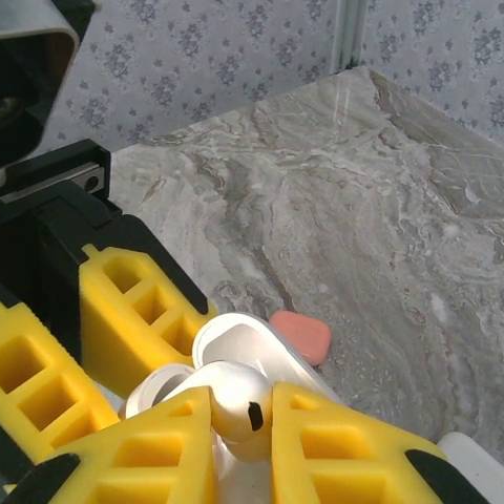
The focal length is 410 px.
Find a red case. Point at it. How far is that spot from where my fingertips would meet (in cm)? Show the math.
Where the fingertips would meet: at (241, 407), depth ≈ 9.3 cm
Red case: at (303, 334), depth ≈ 37.5 cm
Ahead = object depth - fingertip depth = 37.5 - 9.3 = 28.2 cm
Right of the fingertips ≈ 6.0 cm
Down from the fingertips ≈ 3.9 cm
Distance = sqrt(ahead^2 + right^2 + down^2) = sqrt(28.2^2 + 6.0^2 + 3.9^2) = 29.1 cm
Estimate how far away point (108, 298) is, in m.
0.109
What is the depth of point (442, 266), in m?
0.436
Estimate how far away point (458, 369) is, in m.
0.364
